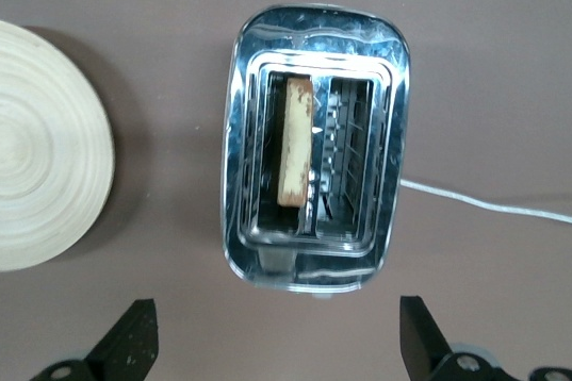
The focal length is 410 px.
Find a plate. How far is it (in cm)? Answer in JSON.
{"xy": [37, 134], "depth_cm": 50.2}
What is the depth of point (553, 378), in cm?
9.6
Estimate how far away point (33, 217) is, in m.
0.511
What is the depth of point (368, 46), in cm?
33.9
